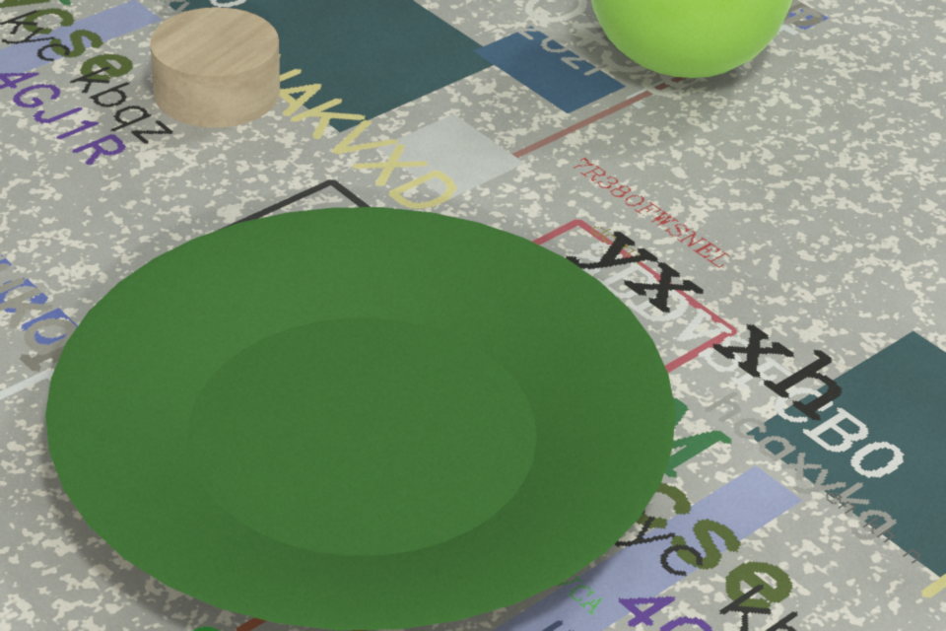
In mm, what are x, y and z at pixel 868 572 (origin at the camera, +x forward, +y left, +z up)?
(545, -104, -67)

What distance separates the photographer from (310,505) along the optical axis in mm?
550

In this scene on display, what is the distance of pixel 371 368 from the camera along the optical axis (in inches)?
23.37

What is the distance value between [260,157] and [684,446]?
18.4cm

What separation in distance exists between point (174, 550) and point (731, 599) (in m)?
0.14

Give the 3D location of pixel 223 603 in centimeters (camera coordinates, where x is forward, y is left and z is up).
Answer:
(50.5, 6.1, -7.0)

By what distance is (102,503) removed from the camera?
0.53 metres

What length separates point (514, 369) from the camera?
1.950ft

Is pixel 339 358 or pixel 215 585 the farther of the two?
pixel 339 358

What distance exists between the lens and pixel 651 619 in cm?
52.9

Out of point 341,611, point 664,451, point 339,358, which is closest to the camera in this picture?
point 341,611

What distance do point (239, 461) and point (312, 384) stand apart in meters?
0.04

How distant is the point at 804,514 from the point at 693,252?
11.5 cm

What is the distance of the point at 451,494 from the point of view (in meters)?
0.56

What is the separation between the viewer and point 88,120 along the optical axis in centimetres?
69.0

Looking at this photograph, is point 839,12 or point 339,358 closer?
point 339,358

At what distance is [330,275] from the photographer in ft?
2.02
